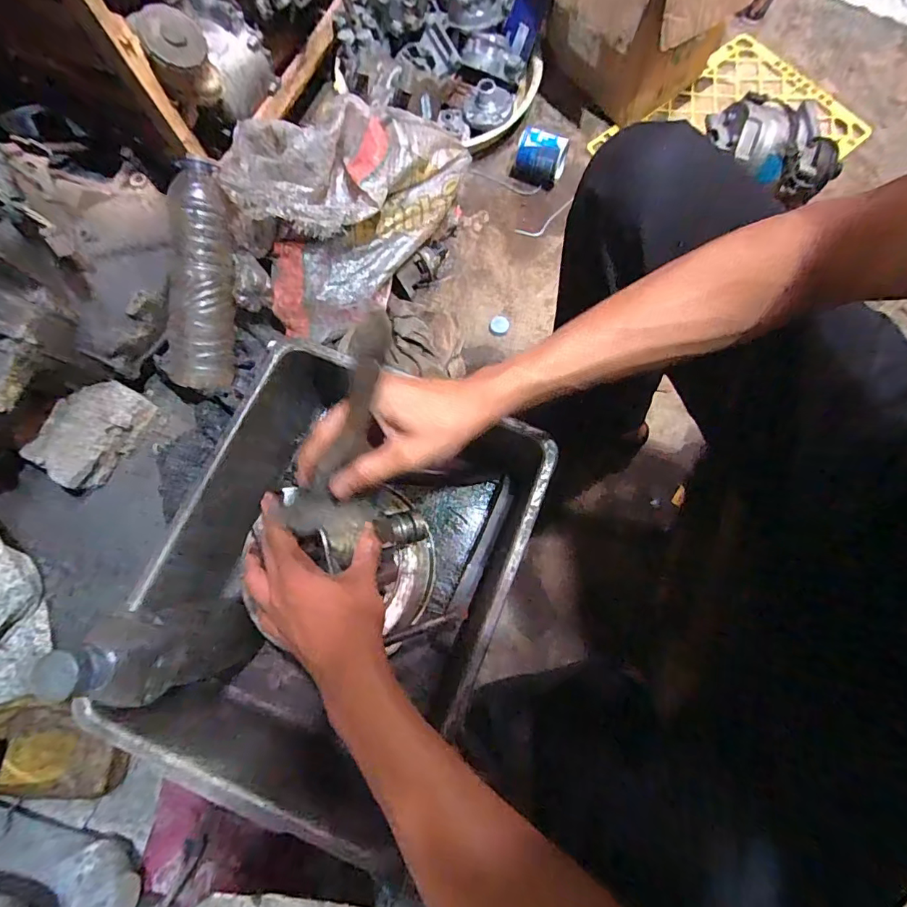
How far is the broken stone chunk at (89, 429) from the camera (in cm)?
75.4
